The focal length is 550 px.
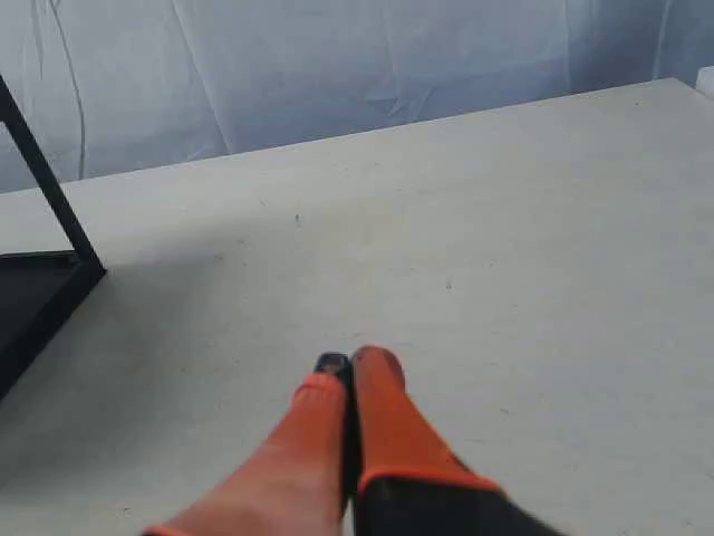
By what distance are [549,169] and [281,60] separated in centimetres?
36.8

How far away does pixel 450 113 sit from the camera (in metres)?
0.732

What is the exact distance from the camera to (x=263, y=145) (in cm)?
77.1

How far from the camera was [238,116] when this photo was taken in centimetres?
75.1

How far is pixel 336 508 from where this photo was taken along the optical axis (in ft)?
0.208

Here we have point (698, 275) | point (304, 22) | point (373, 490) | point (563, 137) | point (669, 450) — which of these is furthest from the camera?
point (304, 22)

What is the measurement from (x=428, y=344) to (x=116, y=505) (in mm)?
209

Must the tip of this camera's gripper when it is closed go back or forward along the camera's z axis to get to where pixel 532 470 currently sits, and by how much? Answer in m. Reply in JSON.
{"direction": "forward", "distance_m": 0.166}

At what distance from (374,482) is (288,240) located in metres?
0.446

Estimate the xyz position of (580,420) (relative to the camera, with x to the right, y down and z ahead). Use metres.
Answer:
(0.124, 0.096, 0.305)

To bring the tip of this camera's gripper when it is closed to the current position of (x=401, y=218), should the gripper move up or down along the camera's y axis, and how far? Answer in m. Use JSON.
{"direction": "up", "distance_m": 0.056}

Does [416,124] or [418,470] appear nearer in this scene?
[418,470]

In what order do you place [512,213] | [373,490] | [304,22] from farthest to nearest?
[304,22]
[512,213]
[373,490]

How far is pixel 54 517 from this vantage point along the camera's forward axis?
0.313m

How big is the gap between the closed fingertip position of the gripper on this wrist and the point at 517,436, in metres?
0.216

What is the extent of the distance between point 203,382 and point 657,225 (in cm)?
36.0

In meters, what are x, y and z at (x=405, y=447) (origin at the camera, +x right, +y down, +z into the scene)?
(0.007, 0.029, 0.078)

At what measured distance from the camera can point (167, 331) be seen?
0.434 meters

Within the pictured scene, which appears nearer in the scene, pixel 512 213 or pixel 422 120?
pixel 512 213

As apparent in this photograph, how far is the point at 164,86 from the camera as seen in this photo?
73.4 cm

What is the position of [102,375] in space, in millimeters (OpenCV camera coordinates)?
(-185, 96, 405)

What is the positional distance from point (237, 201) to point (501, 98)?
1.214 ft

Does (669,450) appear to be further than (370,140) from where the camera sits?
No

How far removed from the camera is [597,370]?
0.330 metres

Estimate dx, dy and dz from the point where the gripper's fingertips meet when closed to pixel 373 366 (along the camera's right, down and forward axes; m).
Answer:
(0.004, -0.008, -0.013)

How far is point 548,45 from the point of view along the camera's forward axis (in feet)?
2.230

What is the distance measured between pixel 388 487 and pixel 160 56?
2.441 feet
